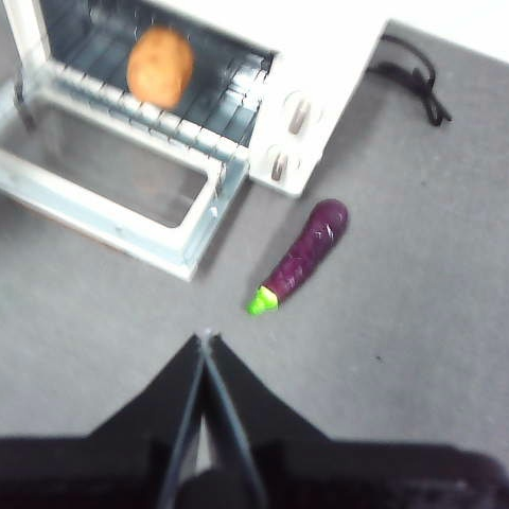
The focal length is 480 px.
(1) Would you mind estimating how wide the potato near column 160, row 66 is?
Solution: 2.6 inches.
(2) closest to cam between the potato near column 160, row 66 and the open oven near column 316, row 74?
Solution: The open oven.
